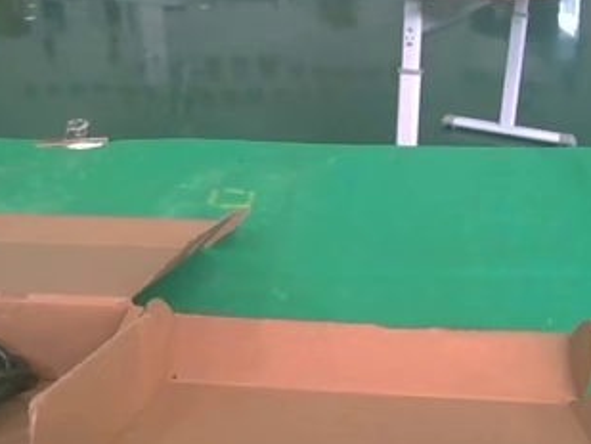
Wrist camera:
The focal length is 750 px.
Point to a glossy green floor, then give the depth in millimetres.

(196,41), 3851 mm

